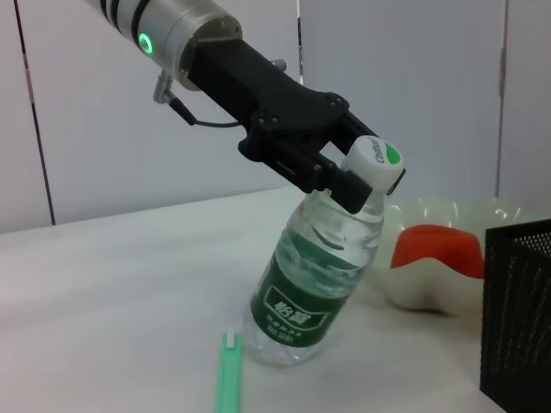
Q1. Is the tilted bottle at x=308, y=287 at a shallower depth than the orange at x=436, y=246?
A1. Yes.

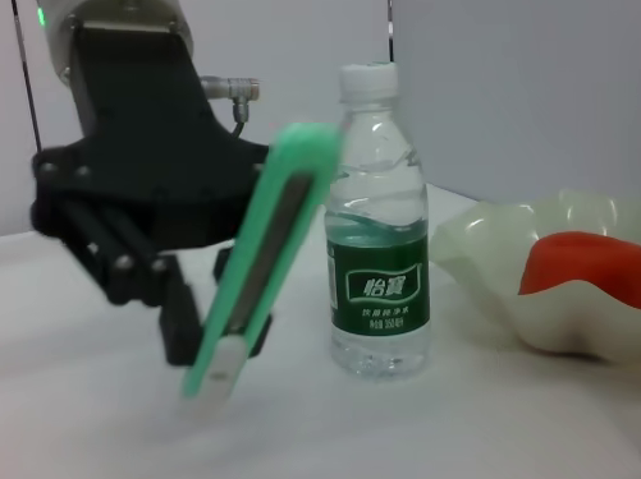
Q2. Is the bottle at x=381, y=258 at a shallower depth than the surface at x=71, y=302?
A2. Yes.

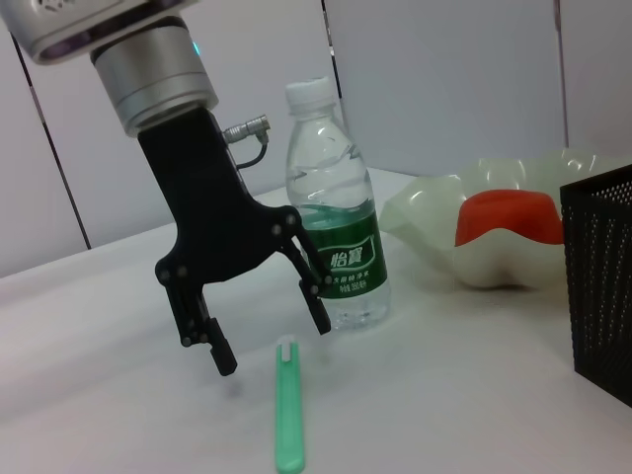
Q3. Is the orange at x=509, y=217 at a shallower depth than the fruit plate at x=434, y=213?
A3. Yes.

